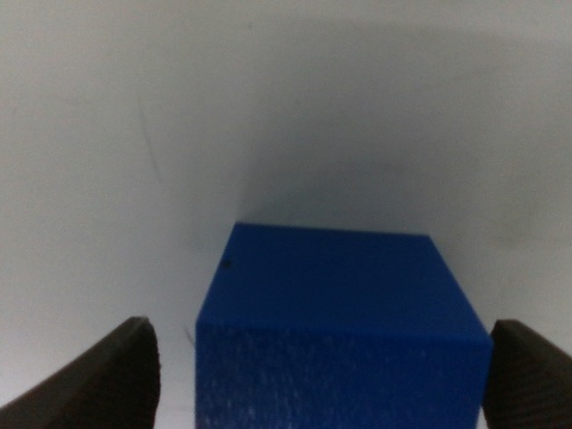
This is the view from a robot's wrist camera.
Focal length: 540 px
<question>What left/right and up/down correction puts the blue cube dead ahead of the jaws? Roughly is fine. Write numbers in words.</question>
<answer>Right by two millimetres and up by seventeen millimetres.</answer>
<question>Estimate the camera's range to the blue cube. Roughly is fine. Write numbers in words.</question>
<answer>One hundred two millimetres.</answer>
